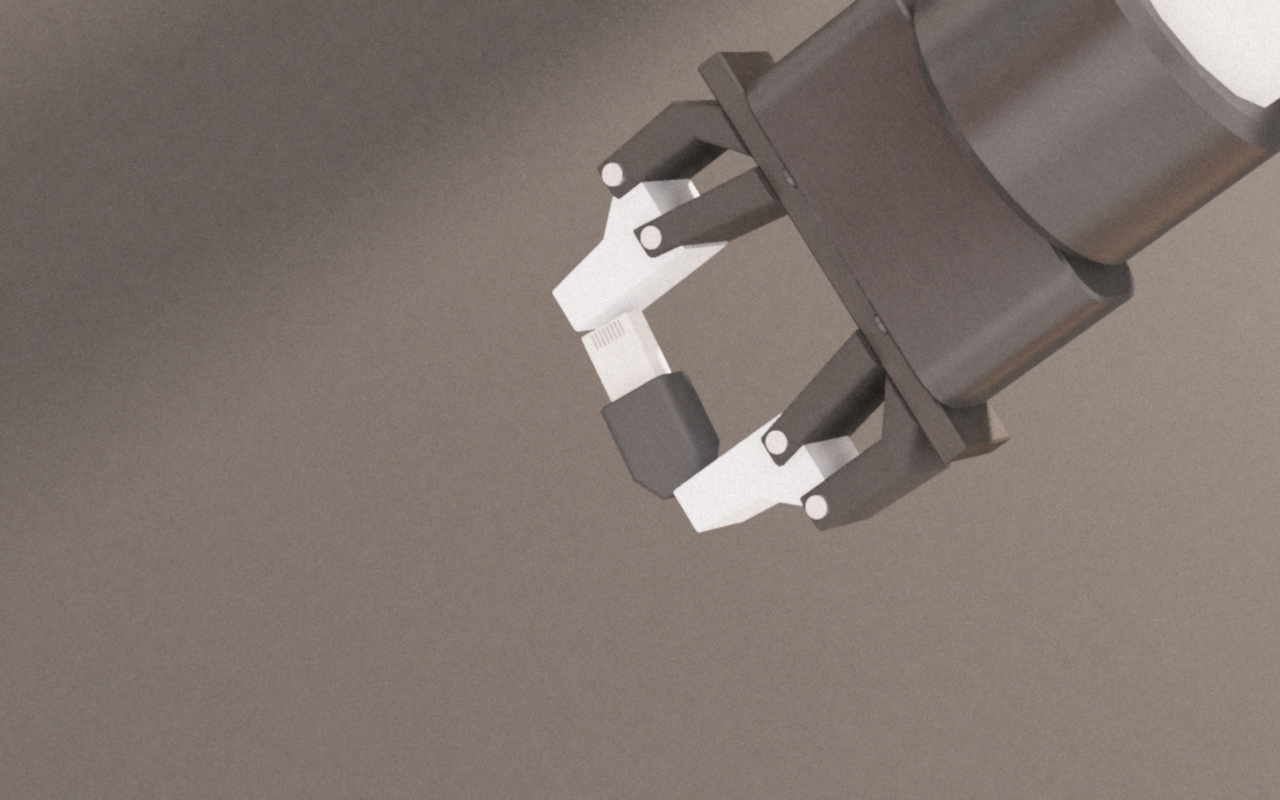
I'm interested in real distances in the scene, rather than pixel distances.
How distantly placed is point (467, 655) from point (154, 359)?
0.109 meters

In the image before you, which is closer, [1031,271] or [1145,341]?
[1031,271]

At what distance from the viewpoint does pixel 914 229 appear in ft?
2.494

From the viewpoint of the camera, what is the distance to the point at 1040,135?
2.392 feet

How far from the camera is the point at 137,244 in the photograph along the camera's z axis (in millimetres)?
1006

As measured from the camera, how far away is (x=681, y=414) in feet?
2.619

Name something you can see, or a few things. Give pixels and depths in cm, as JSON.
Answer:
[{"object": "plug", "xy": [650, 407], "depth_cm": 80.0}]

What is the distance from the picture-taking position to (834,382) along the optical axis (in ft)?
2.535

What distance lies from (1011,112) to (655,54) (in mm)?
300

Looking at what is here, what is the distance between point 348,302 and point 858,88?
0.267 metres

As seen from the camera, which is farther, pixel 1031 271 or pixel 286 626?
pixel 286 626

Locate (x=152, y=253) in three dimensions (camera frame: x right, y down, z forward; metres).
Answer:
(-0.123, -0.037, 1.005)

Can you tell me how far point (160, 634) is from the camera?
0.977m

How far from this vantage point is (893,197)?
76.2cm

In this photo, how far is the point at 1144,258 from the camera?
100.6 cm

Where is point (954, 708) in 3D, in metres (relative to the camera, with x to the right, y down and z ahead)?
(0.076, 0.075, 0.973)

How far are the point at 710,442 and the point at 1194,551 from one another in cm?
22.1

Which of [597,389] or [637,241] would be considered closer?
[637,241]
